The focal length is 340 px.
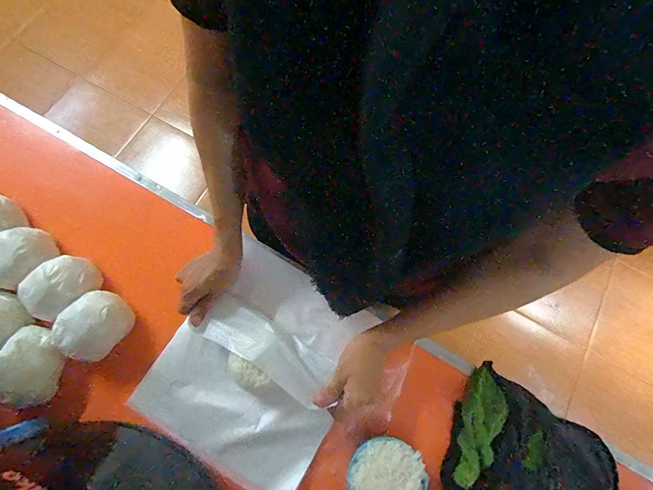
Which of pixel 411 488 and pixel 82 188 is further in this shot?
pixel 82 188

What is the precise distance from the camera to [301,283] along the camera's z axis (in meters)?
0.494

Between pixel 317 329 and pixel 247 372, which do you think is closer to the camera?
pixel 247 372

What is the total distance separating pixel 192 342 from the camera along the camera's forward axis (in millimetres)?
475

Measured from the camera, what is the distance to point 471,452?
44.4 cm

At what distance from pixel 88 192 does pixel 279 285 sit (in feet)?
1.330

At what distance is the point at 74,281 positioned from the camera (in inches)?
17.98

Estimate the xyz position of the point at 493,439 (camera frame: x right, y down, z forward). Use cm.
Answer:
(22.0, 25.6, 44.7)

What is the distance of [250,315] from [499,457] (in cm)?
37.1

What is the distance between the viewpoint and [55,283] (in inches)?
17.38

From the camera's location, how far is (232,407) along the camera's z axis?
0.455m

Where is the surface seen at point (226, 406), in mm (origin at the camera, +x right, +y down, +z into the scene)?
(-134, 215, 455)

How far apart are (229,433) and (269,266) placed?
223 millimetres

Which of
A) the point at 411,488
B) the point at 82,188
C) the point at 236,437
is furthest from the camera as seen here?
the point at 82,188

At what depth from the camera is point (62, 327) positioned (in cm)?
42.9

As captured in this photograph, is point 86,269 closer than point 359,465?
No

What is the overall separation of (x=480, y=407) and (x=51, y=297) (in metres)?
0.584

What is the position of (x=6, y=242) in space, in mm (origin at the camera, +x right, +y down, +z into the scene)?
(-422, -4, 449)

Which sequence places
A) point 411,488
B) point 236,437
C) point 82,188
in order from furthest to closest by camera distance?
point 82,188 > point 236,437 > point 411,488

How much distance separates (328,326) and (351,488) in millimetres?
190

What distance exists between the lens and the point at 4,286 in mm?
447

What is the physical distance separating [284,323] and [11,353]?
33.4 cm

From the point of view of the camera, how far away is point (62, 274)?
448mm
